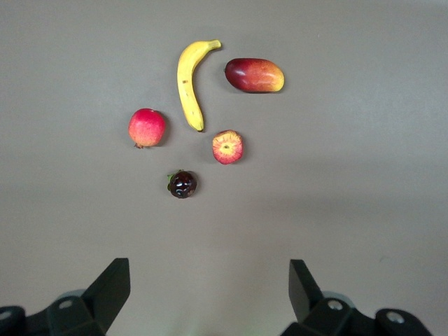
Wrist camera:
In the camera view, which side of the small dark round fruit at [183, 184], right or left, faces toward the gripper?

Right

If this photo were printed as a transparency, would the red-pink round fruit at [147, 127] appear on the left or right when viewed face-up?

Left

Would pushing the red-pink round fruit at [147, 127] toward the gripper mean moving it leftward in the camera's view?

No

